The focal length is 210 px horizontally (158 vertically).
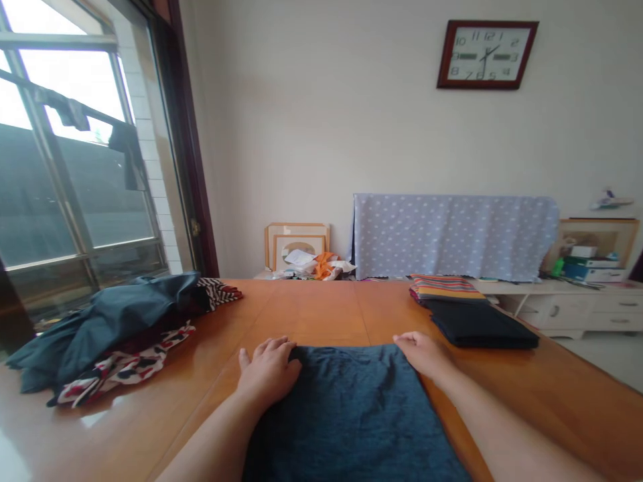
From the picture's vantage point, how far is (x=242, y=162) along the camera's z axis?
1.470 meters

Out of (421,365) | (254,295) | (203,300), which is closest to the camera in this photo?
(421,365)

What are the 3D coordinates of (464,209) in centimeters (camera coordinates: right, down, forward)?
(92.8, -26.9, 135.9)

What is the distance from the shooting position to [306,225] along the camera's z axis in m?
1.621

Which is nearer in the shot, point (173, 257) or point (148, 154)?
point (148, 154)

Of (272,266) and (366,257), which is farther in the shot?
(272,266)

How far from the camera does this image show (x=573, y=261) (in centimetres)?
161.0

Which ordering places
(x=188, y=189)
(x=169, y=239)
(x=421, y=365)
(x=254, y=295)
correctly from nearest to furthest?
(x=421, y=365) < (x=254, y=295) < (x=188, y=189) < (x=169, y=239)

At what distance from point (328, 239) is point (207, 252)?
85.5 centimetres

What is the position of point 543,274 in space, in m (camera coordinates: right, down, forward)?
(1.785, 0.360, 1.637)

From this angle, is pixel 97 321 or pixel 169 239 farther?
pixel 169 239

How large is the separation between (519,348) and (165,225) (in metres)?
1.847

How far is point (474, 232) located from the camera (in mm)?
1422

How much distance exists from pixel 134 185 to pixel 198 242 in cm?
158.7

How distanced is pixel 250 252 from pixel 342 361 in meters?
1.395

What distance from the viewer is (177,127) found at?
1.169 metres

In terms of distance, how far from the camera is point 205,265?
5.002ft

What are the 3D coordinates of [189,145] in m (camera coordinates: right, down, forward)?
(-0.734, -0.705, 1.255)

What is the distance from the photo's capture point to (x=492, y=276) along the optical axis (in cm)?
146.8

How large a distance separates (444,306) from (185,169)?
1.538 meters

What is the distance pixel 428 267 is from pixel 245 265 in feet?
4.429

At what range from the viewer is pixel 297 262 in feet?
4.963

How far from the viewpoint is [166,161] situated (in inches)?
49.26
